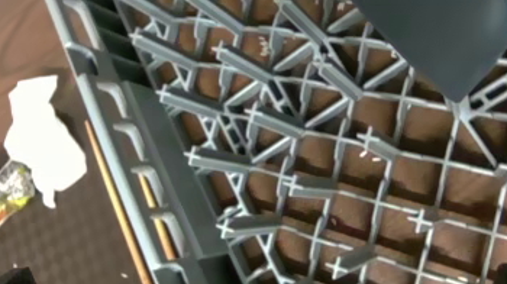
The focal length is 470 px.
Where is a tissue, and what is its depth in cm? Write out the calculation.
Pixel: (42, 145)
Opposite edges: (19, 81), (58, 190)
Apparent size = √((58 - 19)² + (190 - 81)²) = 116 px
True size ≈ 12.0 cm
Depth = focal length × true size / apparent size = 470 × 12.0 / 116 = 48.6 cm
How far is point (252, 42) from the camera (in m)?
0.40
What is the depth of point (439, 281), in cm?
31.8
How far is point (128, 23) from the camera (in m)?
0.45
